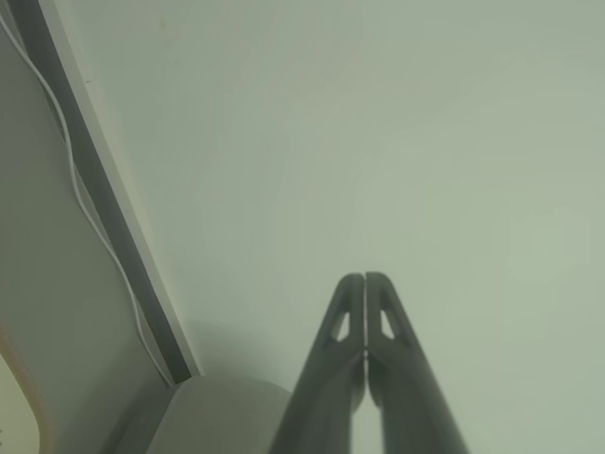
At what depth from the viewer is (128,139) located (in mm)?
718

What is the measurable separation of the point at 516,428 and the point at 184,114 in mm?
934

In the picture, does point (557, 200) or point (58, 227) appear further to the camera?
point (58, 227)

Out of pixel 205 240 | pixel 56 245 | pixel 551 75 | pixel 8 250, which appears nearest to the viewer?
pixel 551 75

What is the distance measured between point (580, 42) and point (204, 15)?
507 millimetres

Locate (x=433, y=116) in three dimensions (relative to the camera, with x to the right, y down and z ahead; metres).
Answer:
(0.191, -0.163, 0.595)

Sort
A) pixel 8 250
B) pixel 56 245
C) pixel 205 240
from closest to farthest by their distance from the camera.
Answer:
1. pixel 8 250
2. pixel 56 245
3. pixel 205 240

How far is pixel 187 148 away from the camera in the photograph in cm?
70.3

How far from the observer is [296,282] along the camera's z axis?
0.787 m

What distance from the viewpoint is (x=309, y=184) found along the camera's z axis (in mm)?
687

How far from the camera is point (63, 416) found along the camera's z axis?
0.664m

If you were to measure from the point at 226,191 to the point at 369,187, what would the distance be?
23.8cm

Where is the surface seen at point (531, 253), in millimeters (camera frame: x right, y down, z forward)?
(393, 43, 660)

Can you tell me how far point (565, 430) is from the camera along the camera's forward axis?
2.720 feet

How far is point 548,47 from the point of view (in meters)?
0.518

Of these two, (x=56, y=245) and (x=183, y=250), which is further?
(x=183, y=250)

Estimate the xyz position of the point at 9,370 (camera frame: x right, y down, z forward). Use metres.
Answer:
(-0.275, 0.136, 0.421)

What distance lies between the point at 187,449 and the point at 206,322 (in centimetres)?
27.4

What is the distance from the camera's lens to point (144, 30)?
2.064ft

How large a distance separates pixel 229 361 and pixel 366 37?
0.706 m

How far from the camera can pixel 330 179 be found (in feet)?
2.215

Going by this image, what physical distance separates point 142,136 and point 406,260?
0.477 meters
